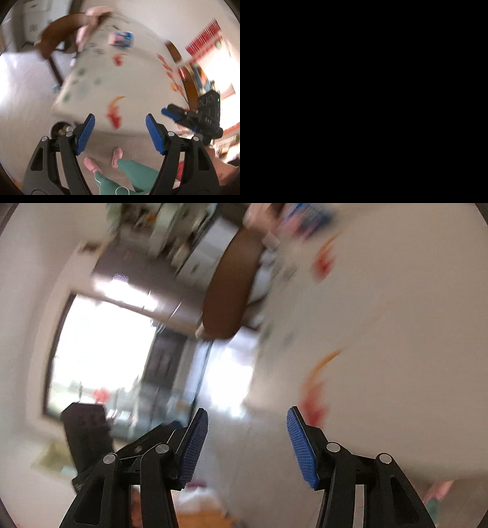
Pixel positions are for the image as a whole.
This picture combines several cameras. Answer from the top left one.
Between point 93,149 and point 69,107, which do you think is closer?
point 69,107

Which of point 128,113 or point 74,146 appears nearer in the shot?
point 74,146

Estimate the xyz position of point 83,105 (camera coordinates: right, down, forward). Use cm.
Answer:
(-10.1, 2.9, 24.0)

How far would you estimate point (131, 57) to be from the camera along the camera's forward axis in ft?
1.463

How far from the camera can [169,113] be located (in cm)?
17.8

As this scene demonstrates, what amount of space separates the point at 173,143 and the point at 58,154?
3.036 ft

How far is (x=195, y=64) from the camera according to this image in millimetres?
2447

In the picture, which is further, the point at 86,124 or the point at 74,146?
the point at 86,124

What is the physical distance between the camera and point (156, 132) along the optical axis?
0.080 metres

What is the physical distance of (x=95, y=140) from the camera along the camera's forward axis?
31.27 inches

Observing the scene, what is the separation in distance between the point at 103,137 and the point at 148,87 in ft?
2.310

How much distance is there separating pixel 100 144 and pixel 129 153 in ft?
1.125

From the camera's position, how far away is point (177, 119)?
6.83 inches

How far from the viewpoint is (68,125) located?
61.2 cm

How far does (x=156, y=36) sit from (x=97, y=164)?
5.385 feet

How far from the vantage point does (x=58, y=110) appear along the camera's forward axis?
20.0 cm

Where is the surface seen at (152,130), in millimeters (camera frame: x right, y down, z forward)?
(34, 39, 90)
